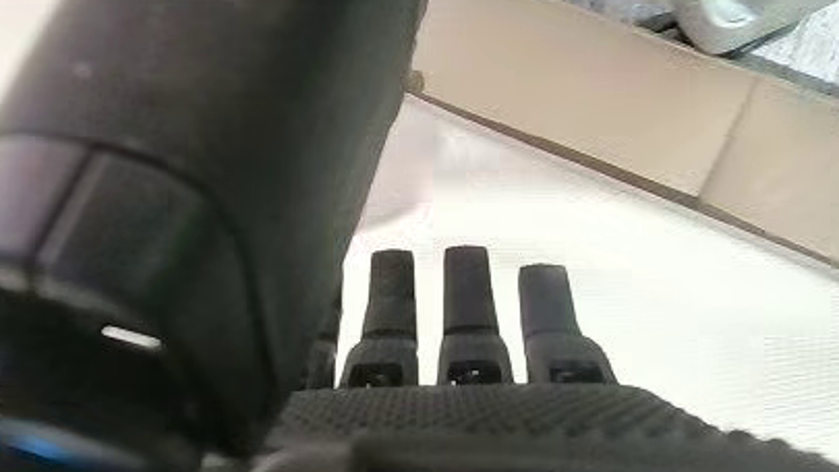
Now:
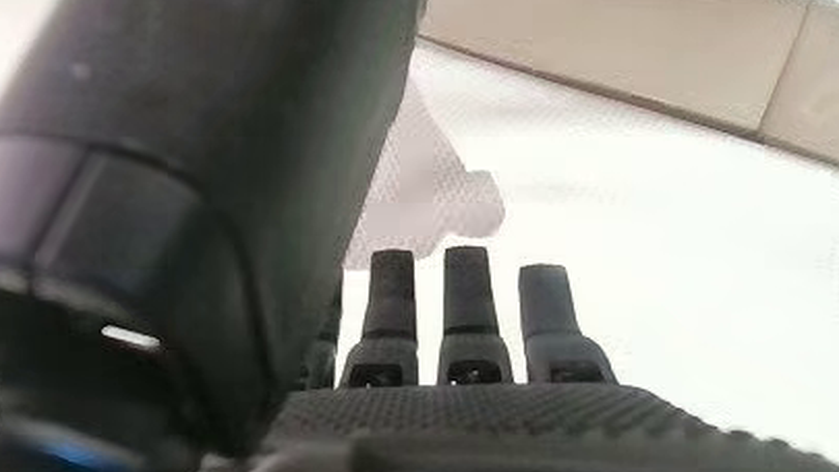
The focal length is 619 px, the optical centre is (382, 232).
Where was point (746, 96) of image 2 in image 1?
[691, 162]
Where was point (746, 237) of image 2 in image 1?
[668, 315]
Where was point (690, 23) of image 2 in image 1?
[643, 86]
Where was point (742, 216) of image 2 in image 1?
[666, 293]
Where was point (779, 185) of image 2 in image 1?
[706, 263]
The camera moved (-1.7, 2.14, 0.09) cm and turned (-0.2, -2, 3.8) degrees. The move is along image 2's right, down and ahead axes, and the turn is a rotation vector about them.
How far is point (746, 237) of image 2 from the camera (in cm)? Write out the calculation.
Same point in image 1: (668, 315)
Lens distortion: small
With the camera's turn undone = (668, 315) rotated by (0.2, 2, -3.8) degrees = (699, 294)
Parallax in y = 294 - 237 = 57 px
Pixels from centre = 294 - 232 = 62 px
Depth = (focal length * move down - pixels from centre * move ahead) / parallax = (619 * 2.14 - 62 * 0.09) / 57 = (1324.66 - 5.58) / 57 = 1319.08 / 57 = 23.1 cm
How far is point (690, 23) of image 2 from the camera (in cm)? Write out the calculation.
Same point in image 1: (643, 86)
Lens distortion: small
With the camera's turn undone = (643, 86) rotated by (0.2, 2, -3.8) degrees = (659, 63)
Parallax in y = 63 - 23 = 40 px
Pixels from centre = 63 - 232 = -169 px
Depth = (focal length * move down - pixels from centre * move ahead) / parallax = (619 * 2.14 - (-169) * 0.09) / 40 = (1324.66 - (-15.21)) / 40 = 1339.87 / 40 = 33.5 cm
